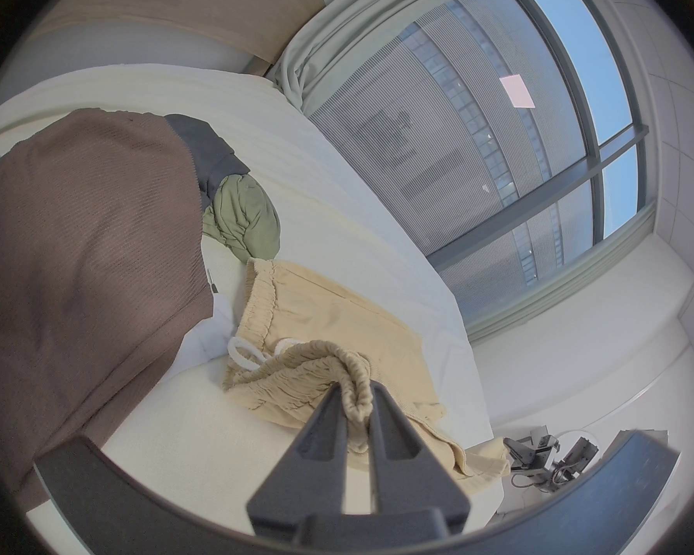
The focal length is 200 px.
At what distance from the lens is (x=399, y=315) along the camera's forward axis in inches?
19.57

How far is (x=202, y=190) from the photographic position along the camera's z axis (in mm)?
194

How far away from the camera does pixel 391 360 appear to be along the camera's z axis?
0.35 meters

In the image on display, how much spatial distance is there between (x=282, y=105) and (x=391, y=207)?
2.915 feet

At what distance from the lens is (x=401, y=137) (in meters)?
0.99

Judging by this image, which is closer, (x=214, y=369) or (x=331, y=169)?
(x=214, y=369)

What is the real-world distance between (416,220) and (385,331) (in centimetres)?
115.3

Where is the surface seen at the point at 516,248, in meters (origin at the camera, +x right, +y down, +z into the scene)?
(1.309, -0.228, 1.251)

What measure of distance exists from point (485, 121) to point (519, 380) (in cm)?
200.8

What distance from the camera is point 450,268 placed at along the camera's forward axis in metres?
1.42

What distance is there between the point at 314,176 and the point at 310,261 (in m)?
0.31

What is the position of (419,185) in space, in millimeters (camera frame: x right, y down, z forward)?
(458, -591, 1170)

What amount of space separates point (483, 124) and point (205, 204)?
4.695 ft

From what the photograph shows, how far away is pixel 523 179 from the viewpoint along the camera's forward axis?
1014mm

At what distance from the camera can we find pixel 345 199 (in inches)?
23.96

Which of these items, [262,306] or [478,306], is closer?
[262,306]

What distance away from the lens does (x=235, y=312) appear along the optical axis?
0.20 meters

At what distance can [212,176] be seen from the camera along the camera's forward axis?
0.650ft

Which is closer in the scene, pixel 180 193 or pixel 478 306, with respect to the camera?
pixel 180 193

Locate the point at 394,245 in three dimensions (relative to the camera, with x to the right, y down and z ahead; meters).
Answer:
(0.193, -0.128, 0.792)

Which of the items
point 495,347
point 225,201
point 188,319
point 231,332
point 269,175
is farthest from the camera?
point 495,347

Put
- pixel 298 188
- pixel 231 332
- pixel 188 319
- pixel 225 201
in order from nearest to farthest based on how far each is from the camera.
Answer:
pixel 188 319, pixel 231 332, pixel 225 201, pixel 298 188

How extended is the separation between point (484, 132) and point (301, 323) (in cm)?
143.2
